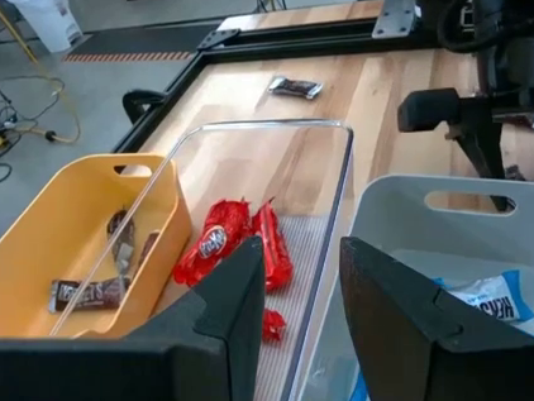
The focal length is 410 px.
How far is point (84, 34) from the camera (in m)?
3.914
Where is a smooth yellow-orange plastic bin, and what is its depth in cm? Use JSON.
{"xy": [49, 248], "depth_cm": 40.1}
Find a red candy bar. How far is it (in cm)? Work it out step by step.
Location: (266, 222)
Edges: (263, 205), (281, 287)
Size in the image = √((281 − 263)² + (287 − 205)²) = 84 px
True size ≈ 7.7 cm
Depth = focal length × true size / size in the image = 410 × 7.7 / 84 = 37.6 cm
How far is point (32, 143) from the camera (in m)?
2.633
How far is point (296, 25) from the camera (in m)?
0.672
